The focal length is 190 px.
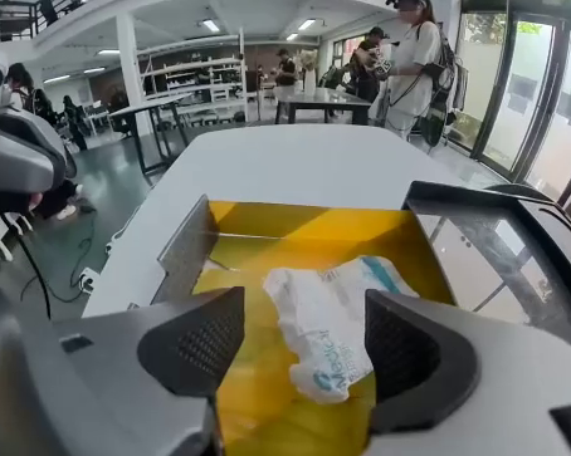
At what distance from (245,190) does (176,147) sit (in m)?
2.796

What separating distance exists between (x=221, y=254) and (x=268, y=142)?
332 mm

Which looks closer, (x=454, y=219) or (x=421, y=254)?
(x=454, y=219)

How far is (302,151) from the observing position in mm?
386

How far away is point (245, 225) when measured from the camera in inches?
7.65

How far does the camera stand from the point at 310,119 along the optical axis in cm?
333.1

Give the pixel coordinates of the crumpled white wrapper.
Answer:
(331, 328)

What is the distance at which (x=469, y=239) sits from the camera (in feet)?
0.386

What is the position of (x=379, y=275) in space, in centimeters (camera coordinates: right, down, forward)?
(8.0, 4.3, 15.3)

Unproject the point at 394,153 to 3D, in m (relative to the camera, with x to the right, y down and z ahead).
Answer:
(0.252, -0.167, 0.377)

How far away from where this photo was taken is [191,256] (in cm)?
16.0

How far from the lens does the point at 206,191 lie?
0.921 feet

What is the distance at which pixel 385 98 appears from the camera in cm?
282.0

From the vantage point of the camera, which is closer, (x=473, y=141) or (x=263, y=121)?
(x=473, y=141)

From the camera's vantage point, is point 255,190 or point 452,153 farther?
point 452,153

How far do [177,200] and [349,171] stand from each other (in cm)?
28.6

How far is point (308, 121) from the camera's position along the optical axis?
326.4cm

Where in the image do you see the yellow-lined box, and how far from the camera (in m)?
[276,225], 0.189 m

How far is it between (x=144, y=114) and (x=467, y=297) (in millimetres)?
4628
